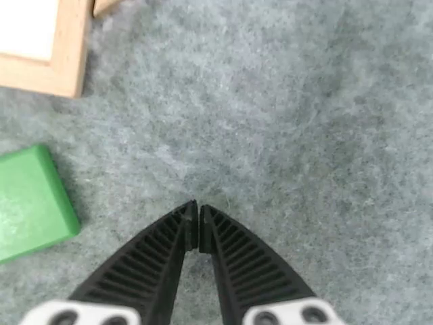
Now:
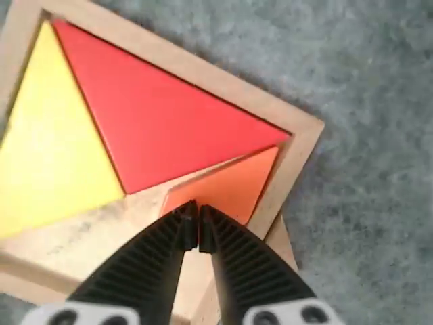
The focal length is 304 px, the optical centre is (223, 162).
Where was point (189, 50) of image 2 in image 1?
out of view
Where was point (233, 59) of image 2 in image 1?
out of view
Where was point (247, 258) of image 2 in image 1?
on the gripper
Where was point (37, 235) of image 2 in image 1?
out of view
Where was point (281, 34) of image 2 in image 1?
out of view
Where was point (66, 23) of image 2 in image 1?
out of view
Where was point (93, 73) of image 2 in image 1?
out of view
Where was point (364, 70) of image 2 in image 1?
out of view
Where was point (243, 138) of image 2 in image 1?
out of view
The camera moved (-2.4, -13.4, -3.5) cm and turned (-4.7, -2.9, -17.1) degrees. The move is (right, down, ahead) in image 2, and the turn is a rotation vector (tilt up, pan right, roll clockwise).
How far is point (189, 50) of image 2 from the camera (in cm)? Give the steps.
In image 1: out of view, so can't triangulate
Depth ≈ 12.0 cm
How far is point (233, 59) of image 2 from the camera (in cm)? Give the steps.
In image 1: out of view, so can't triangulate
Depth ≈ 12.2 cm
